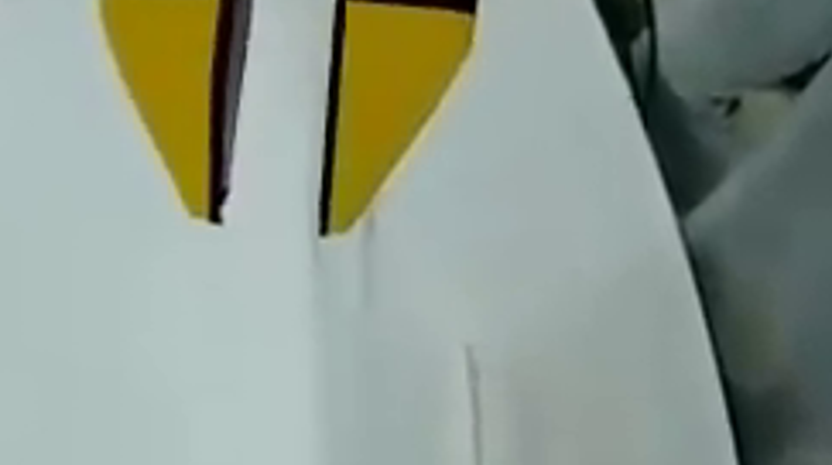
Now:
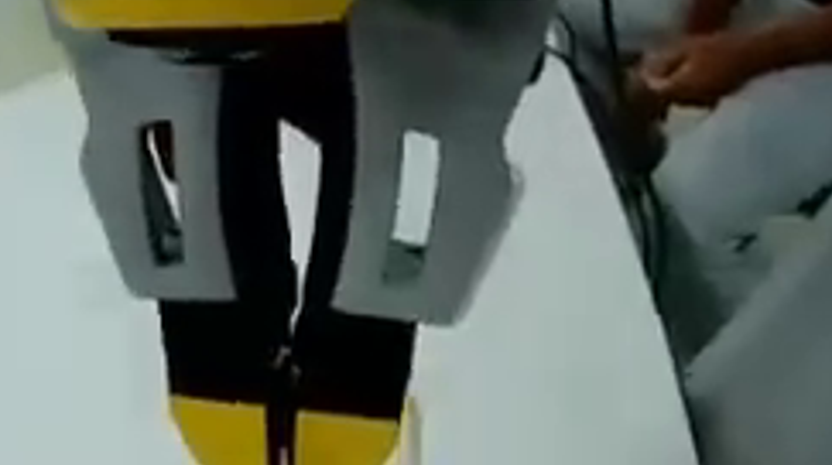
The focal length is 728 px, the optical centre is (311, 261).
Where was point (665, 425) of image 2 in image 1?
[667, 265]
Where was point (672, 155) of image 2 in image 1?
[660, 18]
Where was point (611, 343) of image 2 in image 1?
[610, 192]
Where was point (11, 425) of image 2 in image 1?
out of view
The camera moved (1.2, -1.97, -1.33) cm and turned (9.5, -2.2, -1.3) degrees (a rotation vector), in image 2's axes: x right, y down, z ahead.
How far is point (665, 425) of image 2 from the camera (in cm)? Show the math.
Match in image 1: (667, 265)
Lens distortion: too large to triangulate
Depth ~ 36.9 cm
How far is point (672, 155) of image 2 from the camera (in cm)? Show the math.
Match in image 1: (660, 18)
Lens distortion: too large to triangulate
Depth ~ 77.6 cm
